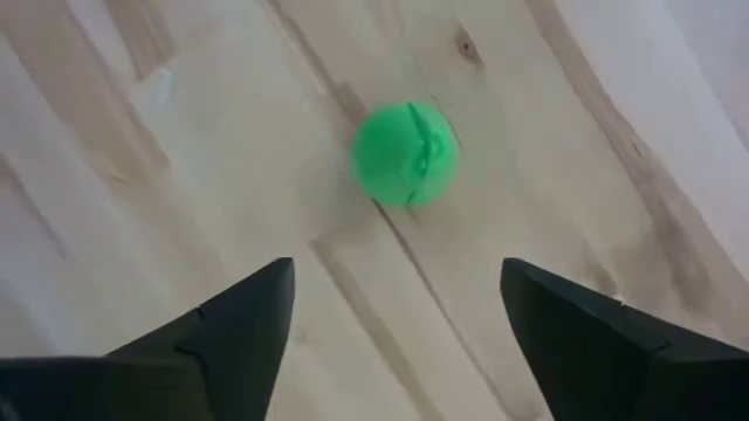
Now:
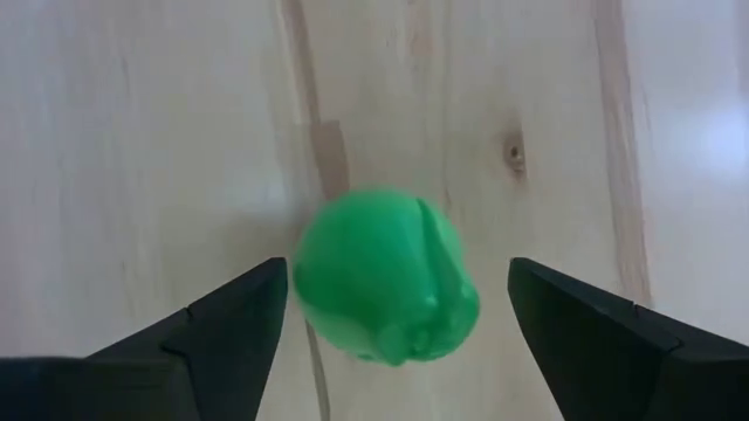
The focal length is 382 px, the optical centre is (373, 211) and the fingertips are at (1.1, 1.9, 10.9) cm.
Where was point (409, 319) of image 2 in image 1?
[412, 158]
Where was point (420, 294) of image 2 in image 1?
[416, 142]
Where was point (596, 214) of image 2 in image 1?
[546, 63]
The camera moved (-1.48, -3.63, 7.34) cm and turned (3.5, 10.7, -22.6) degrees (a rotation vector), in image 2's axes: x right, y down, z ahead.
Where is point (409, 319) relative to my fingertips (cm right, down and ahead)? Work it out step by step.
In image 1: (412, 158)
Lens distortion: small
Without the rotation = (412, 158) rotated by (-3.5, -10.7, 22.6) degrees = (355, 186)
Parallax in y = 186 - 319 = -133 px
Pixels from centre = 186 - 211 = -25 px
Depth = (focal length × move down - pixels from centre × move ahead) / parallax = (382 × (-3.63) - (-25) × 7.34) / (-133) = (-1386.66 - (-183.5)) / (-133) = -1203.16 / (-133) = 9.0 cm
Right of the camera = (x - centre x) × depth / focal length = (409 - 373) × 9.0 / 382 = 0.8 cm
Down from the camera = (y - centre y) × depth / focal length = (319 - 211) × 9.0 / 382 = 2.5 cm
Offset = (right, down, depth) - fingertips = (0.8, 2.5, 9.0) - (1.1, 1.9, 10.9) = (-0.3, 0.6, -1.9) cm
If I closed now, would that point be between the fingertips? yes
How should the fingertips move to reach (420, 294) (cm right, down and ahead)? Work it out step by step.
In image 1: (416, 142)
Lens distortion: small
Without the rotation = (416, 142) rotated by (-3.5, -10.7, 22.6) degrees = (364, 173)
Parallax in y = 173 - 294 = -121 px
Pixels from centre = 173 - 211 = -38 px
Depth = (focal length × move down - pixels from centre × move ahead) / parallax = (382 × (-3.63) - (-38) × 7.34) / (-121) = (-1386.66 - (-278.92)) / (-121) = -1107.74 / (-121) = 9.2 cm
Right of the camera = (x - centre x) × depth / focal length = (420 - 373) × 9.2 / 382 = 1.1 cm
Down from the camera = (y - centre y) × depth / focal length = (294 - 211) × 9.2 / 382 = 2.0 cm
Offset = (right, down, depth) - fingertips = (1.1, 2.0, 9.2) - (1.1, 1.9, 10.9) = (0.0, 0.1, -1.7) cm
If I closed now, would that point be between the fingertips? yes
